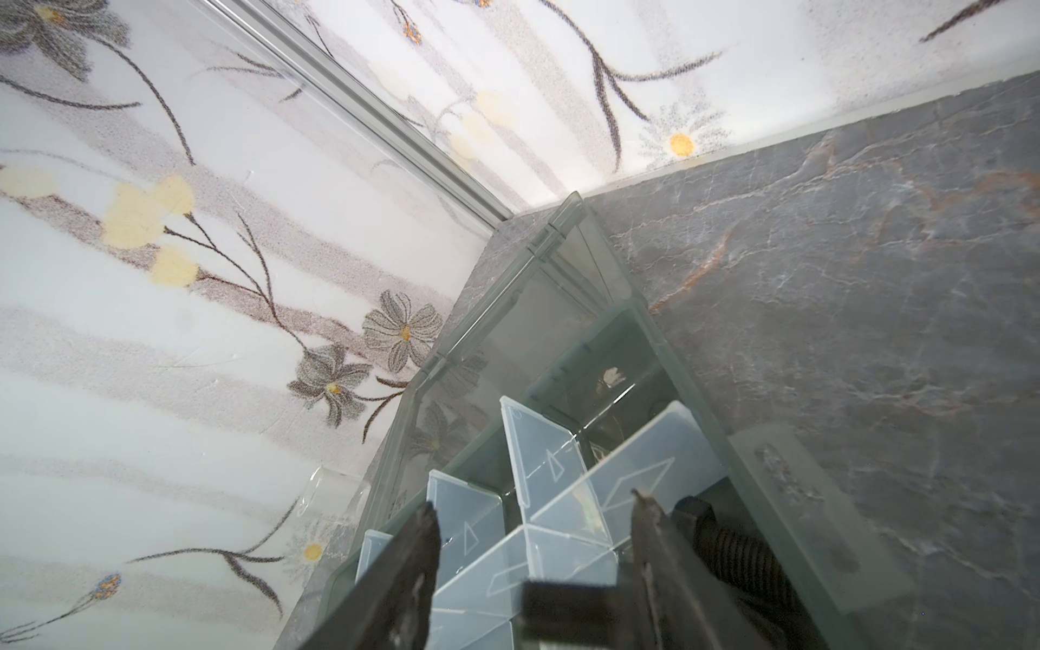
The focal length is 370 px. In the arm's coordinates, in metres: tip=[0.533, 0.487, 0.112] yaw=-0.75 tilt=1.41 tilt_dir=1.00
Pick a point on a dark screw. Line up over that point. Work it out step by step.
Dark screw: at (738, 558)
Spot straight below the gripper: (711, 592)
Offset right in the picture ≈ 0.021 m
Offset up in the picture ≈ 0.002 m
Picture right, in the arm's axes = (cos(yaw), sin(yaw)) = (cos(-0.75), sin(-0.75)) = (0.732, -0.682)
Picture up, in the arm's axes = (-sin(yaw), cos(yaw)) = (0.682, 0.732)
Move = offset right × picture right + offset up × picture up = 0.021 × (0.732, -0.682) + 0.002 × (0.682, 0.732) = (0.017, -0.013) m
New position = tip + move = (0.533, 0.487) + (0.017, -0.013) = (0.550, 0.474) m
Distance to move = √(0.017² + (-0.013)²) = 0.021 m
Already lined up (within 0.02 m)? 0.021 ≥ 0.02, so no
